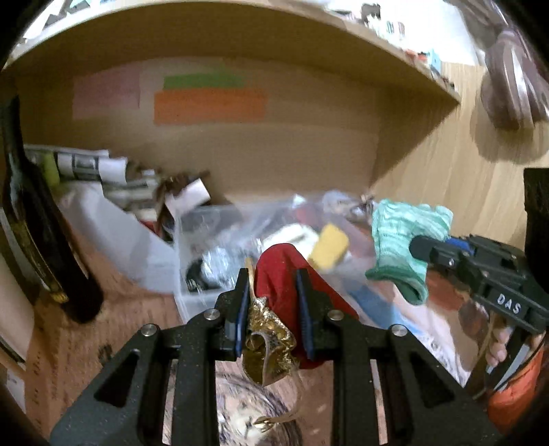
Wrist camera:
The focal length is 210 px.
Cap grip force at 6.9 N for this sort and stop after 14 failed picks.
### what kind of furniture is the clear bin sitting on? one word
Table

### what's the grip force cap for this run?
The grip force cap is 6.9 N.

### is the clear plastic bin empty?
No, there are items inside

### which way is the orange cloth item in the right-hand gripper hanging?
The cloth item in the right-hand gripper is mint green, not orange, and it hangs downward.

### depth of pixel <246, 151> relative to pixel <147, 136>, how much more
88 millimeters

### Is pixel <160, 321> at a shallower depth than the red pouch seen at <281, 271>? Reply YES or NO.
NO

